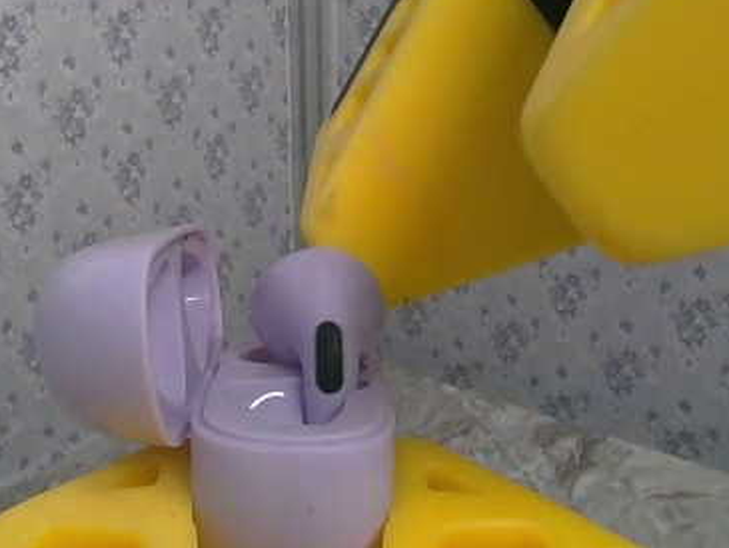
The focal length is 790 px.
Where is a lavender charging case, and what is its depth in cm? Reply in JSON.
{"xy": [292, 497], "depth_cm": 6.9}
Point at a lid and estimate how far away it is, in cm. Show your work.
Pixel: (128, 337)
Endpoints: (123, 240), (133, 440)
Size in the image = sqrt((133 - 123)**2 + (440 - 240)**2) = 200 px
True size ~ 2.0 cm
Depth = focal length * true size / size in the image = 790 * 2.0 / 200 = 7.9 cm
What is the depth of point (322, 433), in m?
0.07
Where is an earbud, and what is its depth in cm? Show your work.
Pixel: (318, 299)
Endpoints: (276, 357), (382, 296)
Size in the image = sqrt((382 - 276)**2 + (357 - 296)**2) = 122 px
True size ~ 1.3 cm
Depth = focal length * true size / size in the image = 790 * 1.3 / 122 = 8.4 cm
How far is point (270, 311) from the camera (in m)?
0.08
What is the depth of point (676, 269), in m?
0.72
